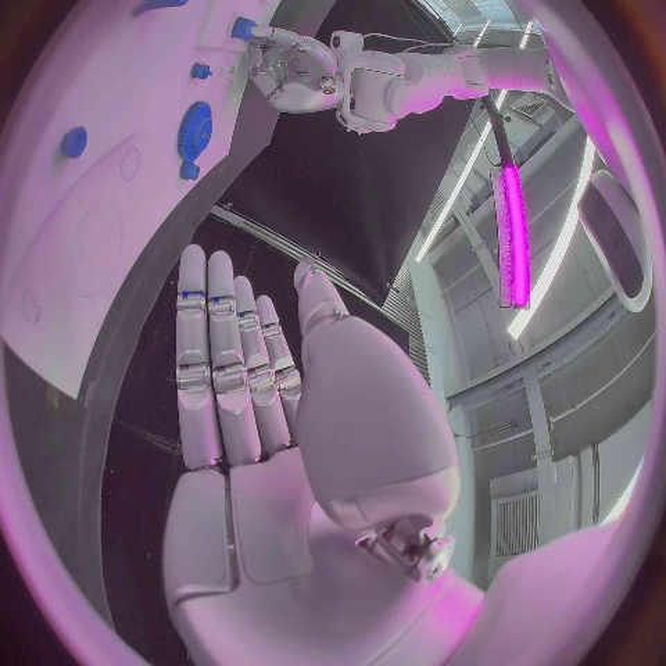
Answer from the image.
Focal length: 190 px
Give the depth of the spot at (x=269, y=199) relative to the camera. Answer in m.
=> I'd estimate 0.954 m.
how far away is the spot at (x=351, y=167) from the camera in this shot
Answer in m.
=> Its depth is about 0.957 m.
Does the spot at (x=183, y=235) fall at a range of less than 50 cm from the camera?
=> Yes.
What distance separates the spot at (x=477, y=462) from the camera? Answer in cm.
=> 162.3 cm from the camera.
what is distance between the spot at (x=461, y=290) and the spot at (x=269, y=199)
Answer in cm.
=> Around 293.3 cm.
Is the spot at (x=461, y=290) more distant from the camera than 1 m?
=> Yes.
